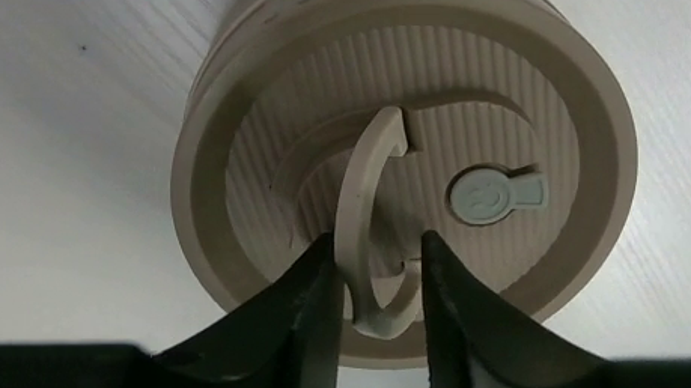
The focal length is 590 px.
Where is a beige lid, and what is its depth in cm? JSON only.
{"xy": [383, 18], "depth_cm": 12.1}
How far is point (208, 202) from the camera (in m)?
0.138
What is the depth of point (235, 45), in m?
0.125
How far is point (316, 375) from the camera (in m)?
0.097
